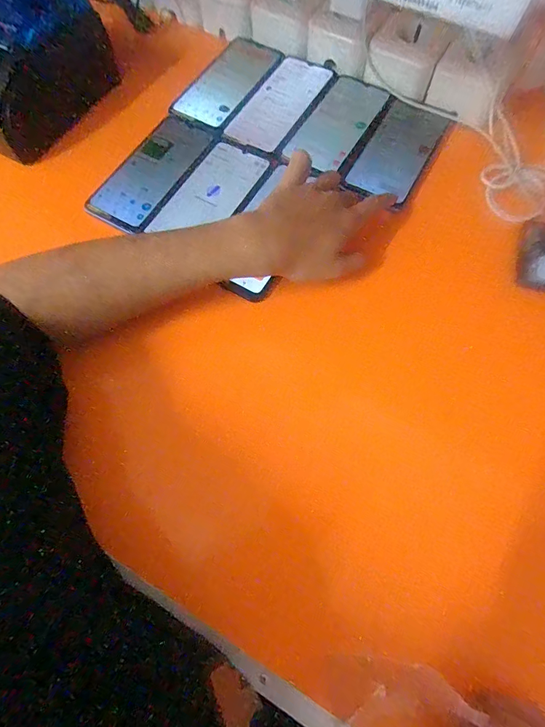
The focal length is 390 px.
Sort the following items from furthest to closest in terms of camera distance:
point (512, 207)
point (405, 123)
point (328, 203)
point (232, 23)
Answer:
point (232, 23) > point (405, 123) > point (512, 207) > point (328, 203)

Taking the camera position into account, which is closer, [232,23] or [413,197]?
[413,197]

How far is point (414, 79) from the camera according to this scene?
458mm

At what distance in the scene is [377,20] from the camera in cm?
44.0

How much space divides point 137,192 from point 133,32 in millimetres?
311

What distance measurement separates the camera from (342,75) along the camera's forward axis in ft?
1.582

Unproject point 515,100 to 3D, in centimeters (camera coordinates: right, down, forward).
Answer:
(29.0, -31.5, 46.7)

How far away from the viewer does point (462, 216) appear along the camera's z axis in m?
0.415

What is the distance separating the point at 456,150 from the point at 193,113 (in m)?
0.309

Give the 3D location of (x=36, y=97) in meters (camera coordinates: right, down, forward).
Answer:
(-0.272, -0.307, 0.450)

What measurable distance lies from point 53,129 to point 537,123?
579mm

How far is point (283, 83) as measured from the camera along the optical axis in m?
0.483

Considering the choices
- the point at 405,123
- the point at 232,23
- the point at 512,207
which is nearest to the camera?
the point at 512,207

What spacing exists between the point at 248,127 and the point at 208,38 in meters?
0.181

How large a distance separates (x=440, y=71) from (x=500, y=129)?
95 millimetres

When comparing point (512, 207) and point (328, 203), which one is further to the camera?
point (512, 207)

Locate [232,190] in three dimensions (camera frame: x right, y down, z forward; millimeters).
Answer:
(-44, -191, 432)

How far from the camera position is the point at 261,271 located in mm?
351

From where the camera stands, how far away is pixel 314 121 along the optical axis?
1.503 feet

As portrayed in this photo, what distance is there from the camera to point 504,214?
410 mm

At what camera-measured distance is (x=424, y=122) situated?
1.483 feet

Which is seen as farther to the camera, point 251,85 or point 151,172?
point 251,85

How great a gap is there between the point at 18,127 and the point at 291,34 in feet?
1.145
